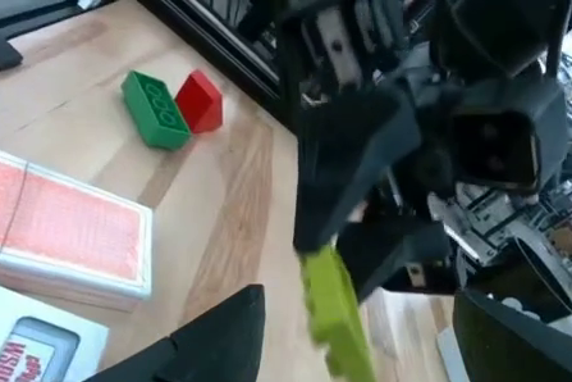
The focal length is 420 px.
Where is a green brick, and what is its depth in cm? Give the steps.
Position in the image: (149, 101)
Edges: (134, 71), (173, 148)
Size in pixels = √((173 − 134)² + (148 − 71)²) = 86 px
Actual size ≈ 7.0 cm
Depth = focal length × actual size ÷ size in pixels = 420 × 7.0 ÷ 86 = 34.2 cm
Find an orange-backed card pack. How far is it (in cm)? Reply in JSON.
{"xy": [41, 232], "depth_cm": 20.0}
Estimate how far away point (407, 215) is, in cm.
22.7
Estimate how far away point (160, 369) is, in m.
0.06
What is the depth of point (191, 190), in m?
0.34
